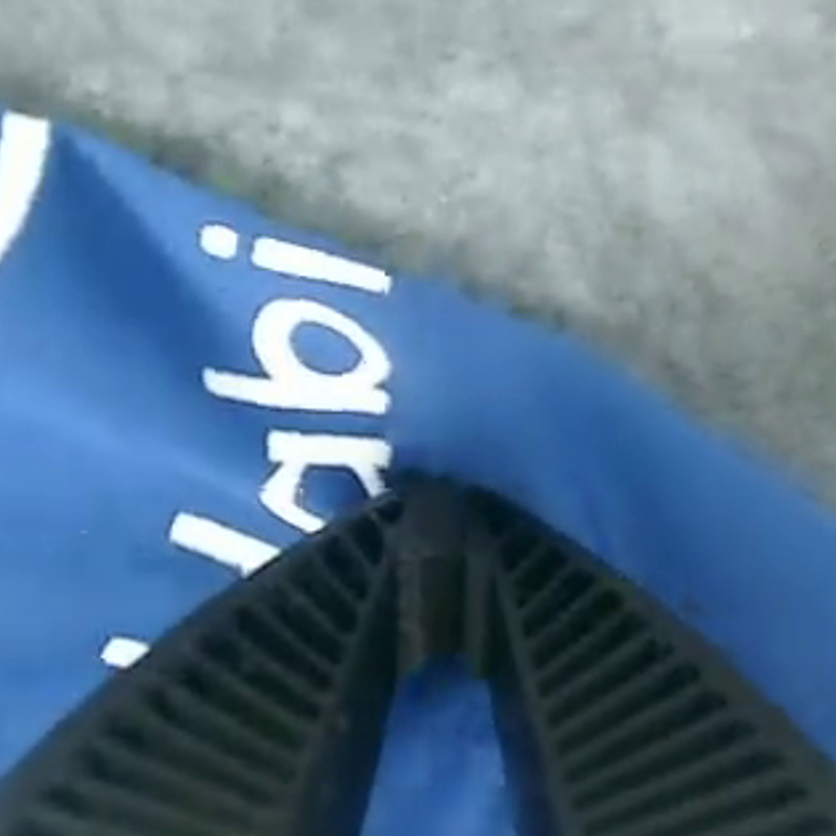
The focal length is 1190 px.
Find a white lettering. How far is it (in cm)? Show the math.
Pixel: (290, 402)
Opposite edges: (294, 410), (302, 299)
Size in pixels = √((302 − 294)² + (410 − 299)²) = 111 px
True size ≈ 1.1 cm
Distance from the camera = focal length × true size / size in pixels = 1190 × 1.1 / 111 = 11.8 cm
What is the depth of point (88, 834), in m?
0.081
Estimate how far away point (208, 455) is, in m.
0.118
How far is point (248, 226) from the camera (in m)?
0.117
